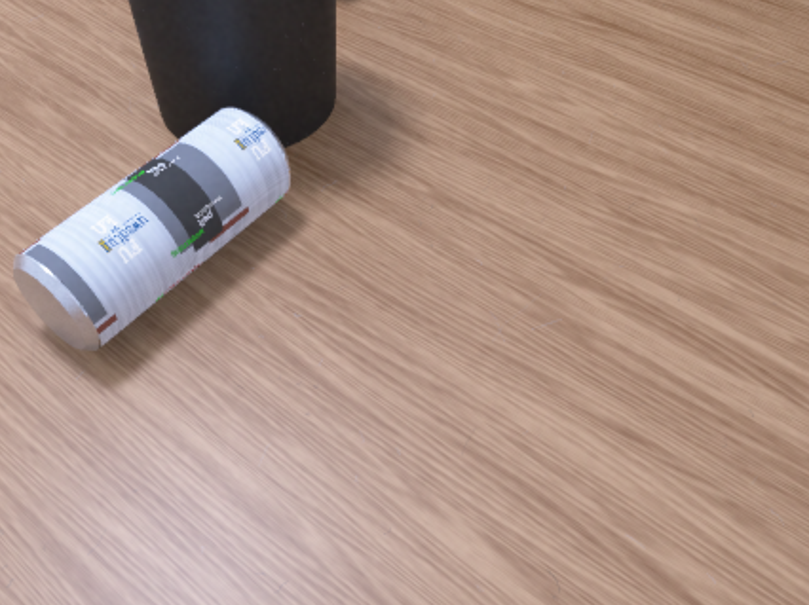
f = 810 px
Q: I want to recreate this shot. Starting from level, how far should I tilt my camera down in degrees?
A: approximately 50°
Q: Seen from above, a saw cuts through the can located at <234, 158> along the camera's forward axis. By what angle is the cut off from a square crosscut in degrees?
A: approximately 54°
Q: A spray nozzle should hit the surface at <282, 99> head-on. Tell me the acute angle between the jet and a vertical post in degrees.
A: approximately 88°
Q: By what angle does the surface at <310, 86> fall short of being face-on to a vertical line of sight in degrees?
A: approximately 88°
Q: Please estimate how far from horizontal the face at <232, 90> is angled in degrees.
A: approximately 88°
